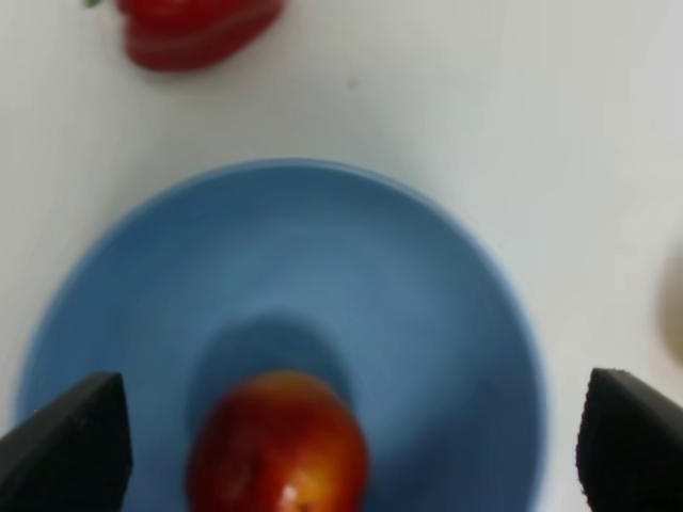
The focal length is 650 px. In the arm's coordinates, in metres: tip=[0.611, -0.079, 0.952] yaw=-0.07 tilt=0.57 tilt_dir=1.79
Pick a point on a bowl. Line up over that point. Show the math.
Bowl: at (449, 287)
Going straight down, the gripper lands at: (408, 380)
Error right in the picture ~ 0.020 m
Error up in the picture ~ 0.041 m
Picture right, in the arm's axes = (cos(yaw), sin(yaw)) = (cos(-0.07), sin(-0.07)) = (0.998, -0.070)
Picture up, in the arm's axes = (-sin(yaw), cos(yaw)) = (0.070, 0.998)
Move = error right * picture right + error up * picture up = 0.020 * (0.998, -0.070) + 0.041 * (0.070, 0.998) = (0.023, 0.040) m
Target = tip + move = (0.611, -0.079) + (0.023, 0.040) = (0.634, -0.039) m
Length of the move = sqrt(0.023**2 + 0.040**2) = 0.046 m
Lined up to begin with (within 0.02 m)? 0.046 >= 0.02, so no
